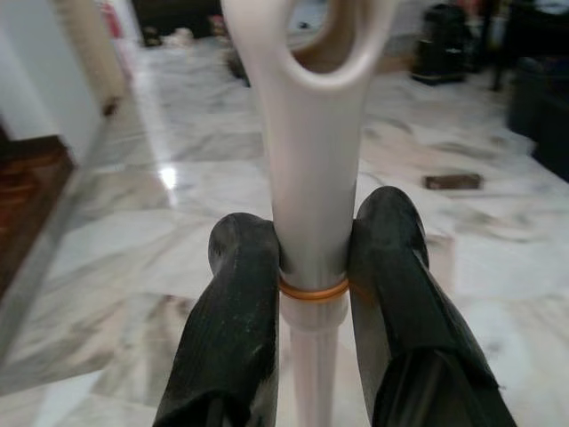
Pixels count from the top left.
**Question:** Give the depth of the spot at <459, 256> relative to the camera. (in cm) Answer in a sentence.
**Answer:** The camera sees the spot at <459, 256> at a depth of 107.6 centimetres.

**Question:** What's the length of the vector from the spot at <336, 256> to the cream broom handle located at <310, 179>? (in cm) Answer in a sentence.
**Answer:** The distance of the spot at <336, 256> from the cream broom handle located at <310, 179> is about 2.6 centimetres.

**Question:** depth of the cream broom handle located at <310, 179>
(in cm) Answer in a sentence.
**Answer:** In this image, the depth of the cream broom handle located at <310, 179> is roughly 7.6 centimetres.

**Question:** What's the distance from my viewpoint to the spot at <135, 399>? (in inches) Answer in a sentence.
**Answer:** The camera sees the spot at <135, 399> at a depth of 34.2 inches.

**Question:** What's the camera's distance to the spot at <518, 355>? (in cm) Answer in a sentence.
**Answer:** The depth of the spot at <518, 355> is 85.1 centimetres.

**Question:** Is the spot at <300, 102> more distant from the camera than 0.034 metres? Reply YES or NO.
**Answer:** YES

